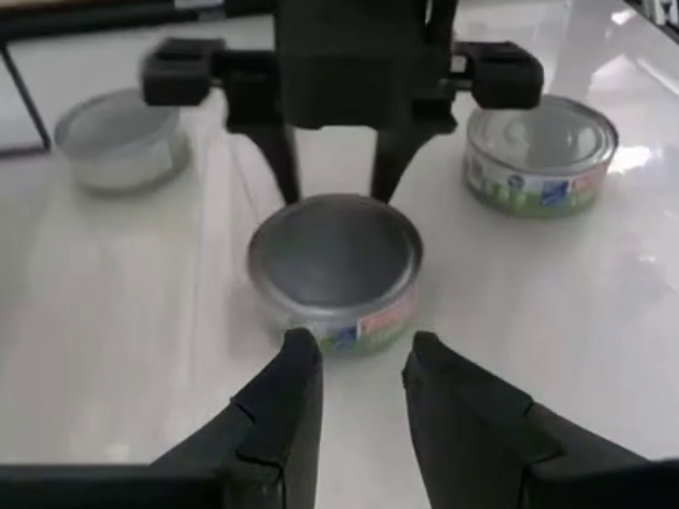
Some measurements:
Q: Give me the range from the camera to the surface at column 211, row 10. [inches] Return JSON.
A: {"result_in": 22.3}
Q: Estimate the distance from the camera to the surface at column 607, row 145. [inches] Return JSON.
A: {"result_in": 12.6}
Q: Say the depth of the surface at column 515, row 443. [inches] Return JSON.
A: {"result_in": 2.5}
